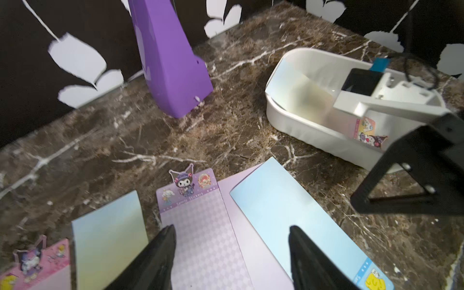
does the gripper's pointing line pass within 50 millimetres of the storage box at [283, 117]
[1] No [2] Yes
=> 1
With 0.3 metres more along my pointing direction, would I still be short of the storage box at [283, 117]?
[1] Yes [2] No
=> 2
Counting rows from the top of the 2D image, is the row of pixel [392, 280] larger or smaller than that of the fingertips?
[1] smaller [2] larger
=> 2
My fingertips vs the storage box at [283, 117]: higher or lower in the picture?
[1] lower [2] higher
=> 1
